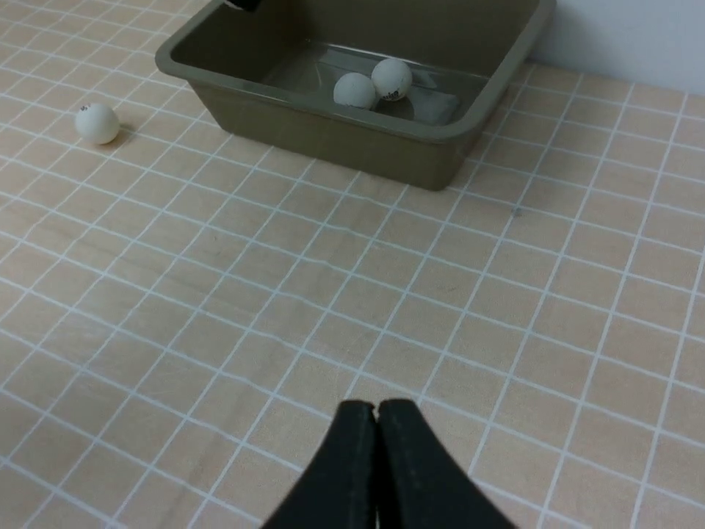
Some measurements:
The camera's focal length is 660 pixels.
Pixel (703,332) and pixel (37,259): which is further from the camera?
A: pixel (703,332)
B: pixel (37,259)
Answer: B
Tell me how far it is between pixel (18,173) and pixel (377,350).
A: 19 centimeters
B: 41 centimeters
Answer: B
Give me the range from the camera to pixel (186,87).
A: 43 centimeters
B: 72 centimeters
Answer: B
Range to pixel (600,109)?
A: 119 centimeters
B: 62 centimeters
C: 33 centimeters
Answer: B
